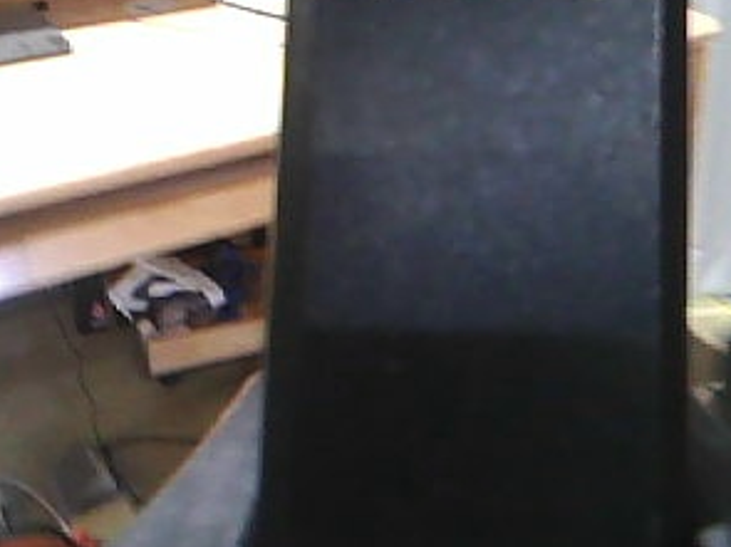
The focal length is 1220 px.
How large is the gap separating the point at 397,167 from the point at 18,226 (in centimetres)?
104.7

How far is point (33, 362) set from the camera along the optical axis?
2.200 meters

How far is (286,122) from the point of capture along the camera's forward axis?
102 mm

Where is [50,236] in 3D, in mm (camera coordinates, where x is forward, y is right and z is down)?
(1114, -276, -34)

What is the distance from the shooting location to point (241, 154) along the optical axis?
46.14 inches

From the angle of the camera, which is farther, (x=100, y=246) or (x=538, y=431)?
(x=100, y=246)

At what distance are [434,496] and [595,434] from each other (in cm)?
1.3

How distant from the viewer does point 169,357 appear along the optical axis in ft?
6.851

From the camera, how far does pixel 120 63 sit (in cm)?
131.4

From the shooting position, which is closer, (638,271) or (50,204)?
(638,271)

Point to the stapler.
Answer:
(481, 223)

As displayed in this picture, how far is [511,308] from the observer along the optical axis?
0.098 metres

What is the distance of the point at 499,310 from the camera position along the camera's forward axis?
9.8 cm

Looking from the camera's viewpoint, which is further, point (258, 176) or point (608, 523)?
point (258, 176)

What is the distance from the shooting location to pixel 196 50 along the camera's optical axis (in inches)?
53.00

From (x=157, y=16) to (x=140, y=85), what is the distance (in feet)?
0.770

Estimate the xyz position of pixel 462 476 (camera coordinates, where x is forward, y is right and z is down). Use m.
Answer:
(0.097, 0.008, 0.016)
